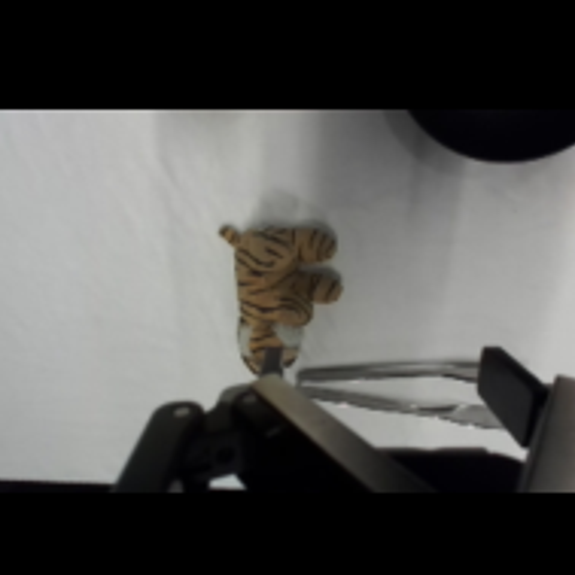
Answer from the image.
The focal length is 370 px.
Distance of the surface at (345, 144) from the lens in metres? Answer: 0.320m
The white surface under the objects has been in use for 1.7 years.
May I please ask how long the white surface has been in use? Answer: 1.7 years.
How much distance separates the camera from the surface at (427, 257) in metres? Answer: 0.342m
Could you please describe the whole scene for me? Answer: A striped plush toy lies on its side on a white, cloth-like surface. Dark gripper parts and a pair of metal tongs or similar tool reach in from the bottom, and a dark rounded object is partly visible at the upper right. Black bands run along the top and bottom of the picture.
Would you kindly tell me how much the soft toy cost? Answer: Sorry, the photo can't show that.
Depth ordering question: the surface at (378, 220) in front of the surface at (28, 445) relative to the camera? (yes/no) Answer: yes
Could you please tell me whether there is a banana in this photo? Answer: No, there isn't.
